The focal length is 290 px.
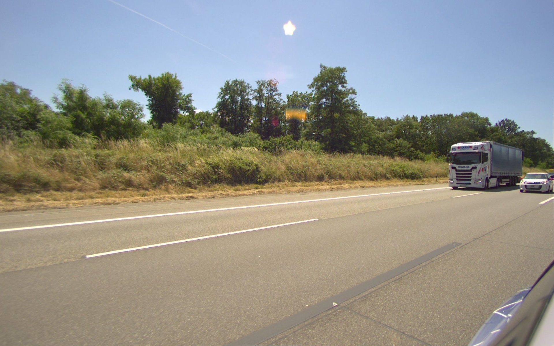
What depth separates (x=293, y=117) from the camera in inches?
2529

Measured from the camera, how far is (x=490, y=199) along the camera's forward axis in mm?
14440

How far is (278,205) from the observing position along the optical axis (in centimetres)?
1199

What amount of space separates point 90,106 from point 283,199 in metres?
17.5

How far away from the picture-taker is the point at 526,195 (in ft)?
54.4

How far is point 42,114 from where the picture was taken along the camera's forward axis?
20.0m

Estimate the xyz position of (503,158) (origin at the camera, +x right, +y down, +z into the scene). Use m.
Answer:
(20.80, -1.01, 25.91)

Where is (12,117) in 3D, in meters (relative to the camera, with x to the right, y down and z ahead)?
(-18.99, -3.66, 20.86)

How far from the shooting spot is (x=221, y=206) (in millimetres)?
11773

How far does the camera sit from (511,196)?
53.6ft

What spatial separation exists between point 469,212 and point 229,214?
823 cm

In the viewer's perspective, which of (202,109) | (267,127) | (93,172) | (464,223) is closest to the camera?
(464,223)

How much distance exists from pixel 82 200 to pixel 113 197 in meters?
1.24

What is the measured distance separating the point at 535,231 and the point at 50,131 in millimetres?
24155

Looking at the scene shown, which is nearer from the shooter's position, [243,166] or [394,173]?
[243,166]

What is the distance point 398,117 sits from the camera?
72584mm

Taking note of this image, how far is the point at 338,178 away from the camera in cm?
2474

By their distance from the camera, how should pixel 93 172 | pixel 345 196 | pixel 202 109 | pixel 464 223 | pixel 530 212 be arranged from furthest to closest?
1. pixel 202 109
2. pixel 345 196
3. pixel 93 172
4. pixel 530 212
5. pixel 464 223

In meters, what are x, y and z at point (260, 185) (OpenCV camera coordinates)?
(-0.85, 1.00, 18.33)

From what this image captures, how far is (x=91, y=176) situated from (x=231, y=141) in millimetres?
29159

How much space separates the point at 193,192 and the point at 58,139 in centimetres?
1169

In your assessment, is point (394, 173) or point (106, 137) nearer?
point (106, 137)

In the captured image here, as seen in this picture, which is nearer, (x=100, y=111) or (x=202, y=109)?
(x=100, y=111)
